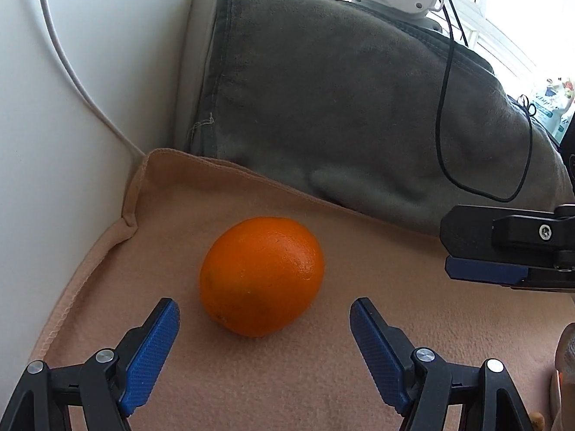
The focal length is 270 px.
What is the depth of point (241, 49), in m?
0.179
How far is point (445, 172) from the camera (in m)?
0.169
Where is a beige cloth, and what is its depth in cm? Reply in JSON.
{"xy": [270, 419], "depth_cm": 11.3}
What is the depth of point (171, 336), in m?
0.102
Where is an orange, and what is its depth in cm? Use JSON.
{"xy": [262, 275], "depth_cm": 12.7}
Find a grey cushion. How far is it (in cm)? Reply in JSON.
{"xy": [335, 115], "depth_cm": 20.7}
